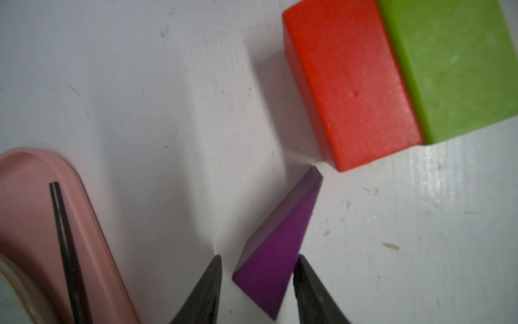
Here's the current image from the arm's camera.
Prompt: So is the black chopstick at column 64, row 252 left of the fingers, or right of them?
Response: left

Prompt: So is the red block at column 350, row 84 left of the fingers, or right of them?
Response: right

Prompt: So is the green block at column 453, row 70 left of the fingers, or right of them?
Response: right

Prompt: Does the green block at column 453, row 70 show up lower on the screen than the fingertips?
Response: no

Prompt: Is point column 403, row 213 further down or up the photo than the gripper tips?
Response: up

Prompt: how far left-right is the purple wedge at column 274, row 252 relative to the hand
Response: right 7 millimeters

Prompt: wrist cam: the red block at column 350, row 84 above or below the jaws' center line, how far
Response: up 81 millimeters

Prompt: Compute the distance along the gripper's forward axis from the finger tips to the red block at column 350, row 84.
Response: about 5 millimeters

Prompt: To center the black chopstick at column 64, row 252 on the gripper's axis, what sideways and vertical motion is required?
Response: left 134 millimeters, down 24 millimeters

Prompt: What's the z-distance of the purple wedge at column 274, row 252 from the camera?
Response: about 76 millimeters

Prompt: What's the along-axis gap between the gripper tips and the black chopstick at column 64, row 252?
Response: about 23 millimeters

